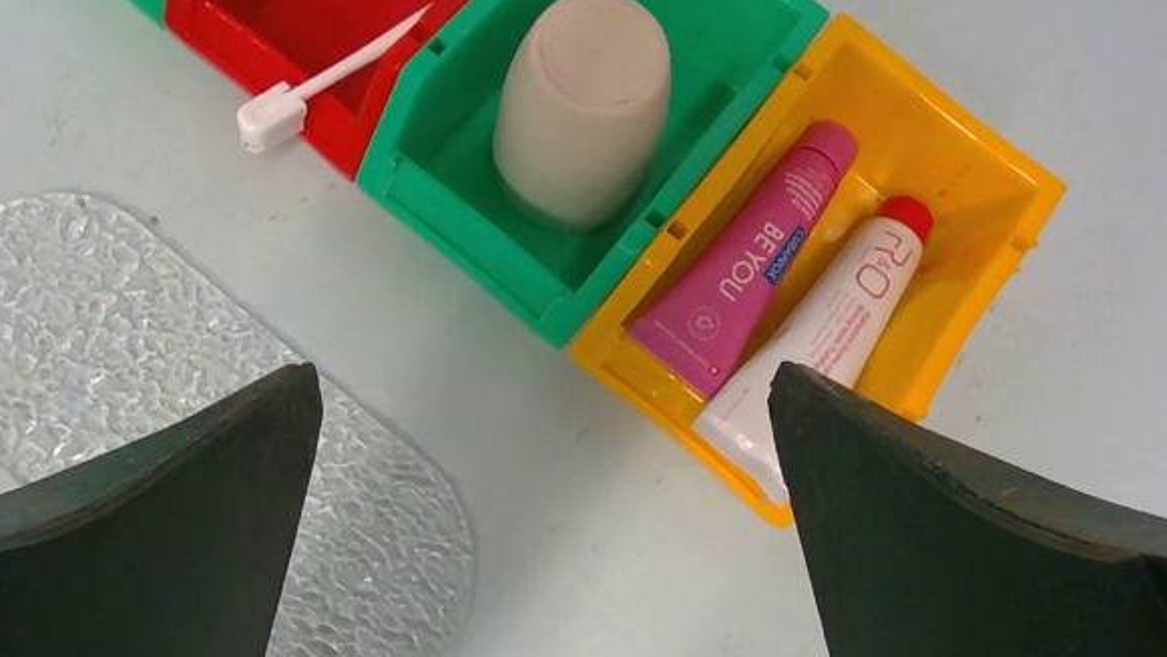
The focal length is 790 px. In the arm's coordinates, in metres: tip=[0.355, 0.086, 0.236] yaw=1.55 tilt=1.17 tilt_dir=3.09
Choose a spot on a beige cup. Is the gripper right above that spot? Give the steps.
Beige cup: at (581, 107)
Where the gripper would land: (511, 463)
Offset right in the image ≈ 0.021 m
Offset up in the image ≈ 0.117 m
Image right, in the arm's axes = (cos(yaw), sin(yaw)) = (cos(1.55), sin(1.55)) = (0.021, 1.000)
Image up, in the arm's axes = (-sin(yaw), cos(yaw)) = (-1.000, 0.021)
Move = offset right × image right + offset up × image up = 0.021 × (0.021, 1.000) + 0.117 × (-1.000, 0.021) = (-0.117, 0.023) m
Target = tip + move = (0.355, 0.086) + (-0.117, 0.023) = (0.238, 0.109) m
Distance to move = √((-0.117)² + 0.023²) = 0.119 m
Lined up (within 0.02 m)? 0.119 ≥ 0.02, so no
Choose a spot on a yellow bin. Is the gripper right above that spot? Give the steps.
Yellow bin: at (983, 167)
Where the gripper would land: (511, 463)
Offset right in the image ≈ 0.196 m
Offset up in the image ≈ 0.117 m
Image right, in the arm's axes = (cos(yaw), sin(yaw)) = (cos(1.55), sin(1.55)) = (0.021, 1.000)
Image up, in the arm's axes = (-sin(yaw), cos(yaw)) = (-1.000, 0.021)
Move = offset right × image right + offset up × image up = 0.196 × (0.021, 1.000) + 0.117 × (-1.000, 0.021) = (-0.113, 0.198) m
Target = tip + move = (0.355, 0.086) + (-0.113, 0.198) = (0.242, 0.284) m
Distance to move = √((-0.113)² + 0.198²) = 0.228 m
Lined up (within 0.02 m)? 0.228 ≥ 0.02, so no
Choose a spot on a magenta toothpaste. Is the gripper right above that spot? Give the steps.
Magenta toothpaste: at (742, 258)
Where the gripper would land: (511, 463)
Offset right in the image ≈ 0.096 m
Offset up in the image ≈ 0.083 m
Image right, in the arm's axes = (cos(yaw), sin(yaw)) = (cos(1.55), sin(1.55)) = (0.021, 1.000)
Image up, in the arm's axes = (-sin(yaw), cos(yaw)) = (-1.000, 0.021)
Move = offset right × image right + offset up × image up = 0.096 × (0.021, 1.000) + 0.083 × (-1.000, 0.021) = (-0.081, 0.098) m
Target = tip + move = (0.355, 0.086) + (-0.081, 0.098) = (0.274, 0.184) m
Distance to move = √((-0.081)² + 0.098²) = 0.127 m
Lined up (within 0.02 m)? 0.127 ≥ 0.02, so no
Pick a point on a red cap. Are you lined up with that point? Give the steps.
Red cap: at (908, 215)
Where the gripper would land: (511, 463)
Offset right in the image ≈ 0.182 m
Offset up in the image ≈ 0.110 m
Image right, in the arm's axes = (cos(yaw), sin(yaw)) = (cos(1.55), sin(1.55)) = (0.021, 1.000)
Image up, in the arm's axes = (-sin(yaw), cos(yaw)) = (-1.000, 0.021)
Move = offset right × image right + offset up × image up = 0.182 × (0.021, 1.000) + 0.110 × (-1.000, 0.021) = (-0.106, 0.184) m
Target = tip + move = (0.355, 0.086) + (-0.106, 0.184) = (0.249, 0.270) m
Distance to move = √((-0.106)² + 0.184²) = 0.212 m
Lined up (within 0.02 m)? 0.212 ≥ 0.02, so no
